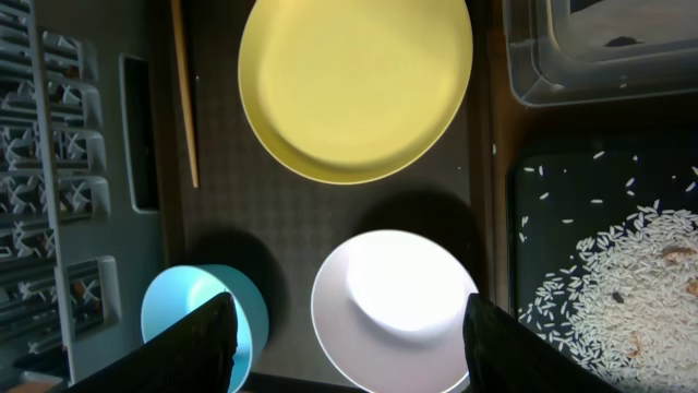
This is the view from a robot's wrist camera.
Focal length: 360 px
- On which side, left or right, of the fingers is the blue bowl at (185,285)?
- Left, no doubt.
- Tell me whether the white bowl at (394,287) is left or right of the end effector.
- Should be right.
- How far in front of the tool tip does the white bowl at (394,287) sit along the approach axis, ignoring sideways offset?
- Around 0.156 meters to go.
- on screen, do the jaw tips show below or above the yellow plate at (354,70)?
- In the image, the jaw tips are below the yellow plate at (354,70).
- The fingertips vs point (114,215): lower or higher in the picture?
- In the picture, the fingertips appear lower than point (114,215).
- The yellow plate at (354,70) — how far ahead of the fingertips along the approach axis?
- 0.225 meters ahead.
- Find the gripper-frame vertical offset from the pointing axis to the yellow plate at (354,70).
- Shift 0.044 meters up.
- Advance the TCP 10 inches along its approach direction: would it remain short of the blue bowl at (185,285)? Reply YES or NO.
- NO
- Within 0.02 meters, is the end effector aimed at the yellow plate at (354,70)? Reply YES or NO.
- NO
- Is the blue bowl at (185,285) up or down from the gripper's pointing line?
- Shift down.
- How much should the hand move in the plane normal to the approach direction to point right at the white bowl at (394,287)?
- Move 0.038 meters right and 0.114 meters down.
